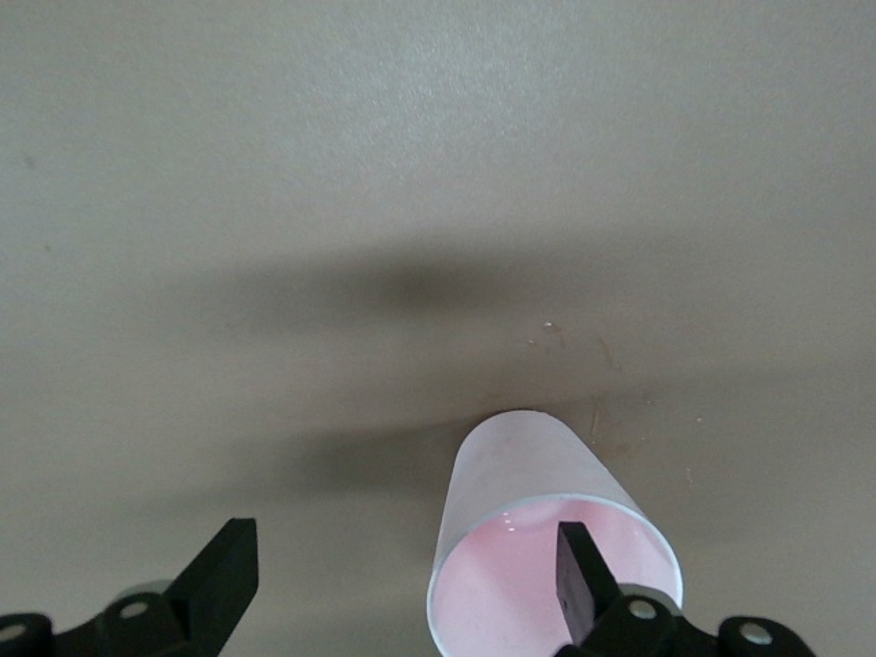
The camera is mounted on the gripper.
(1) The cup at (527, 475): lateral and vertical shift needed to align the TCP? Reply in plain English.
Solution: Roughly 3.6 cm right and 2.0 cm up.
